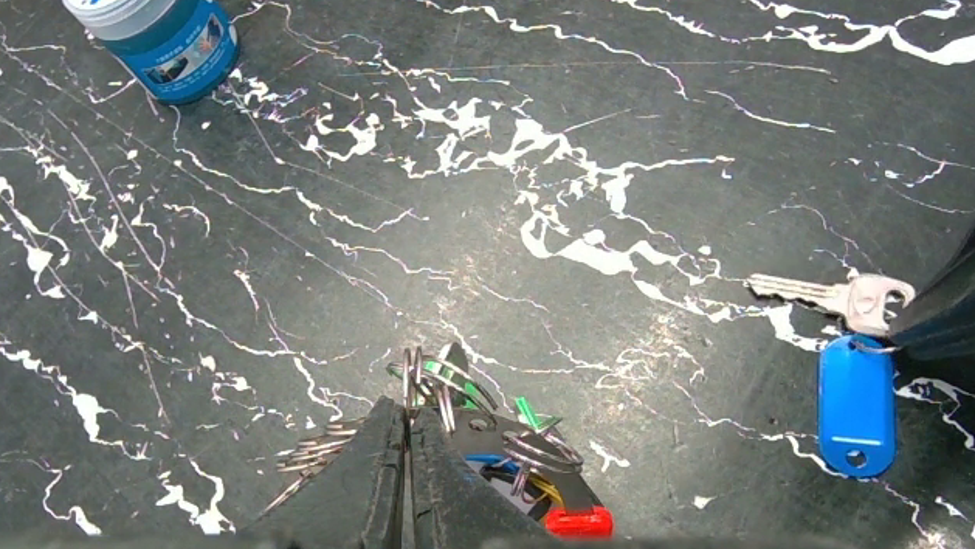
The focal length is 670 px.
How long is the blue tag near <856, 376> from one end to the other in mm? No need to be exact. Answer in a sentence.
=> The longest side of the blue tag near <856, 376> is approximately 48 millimetres.
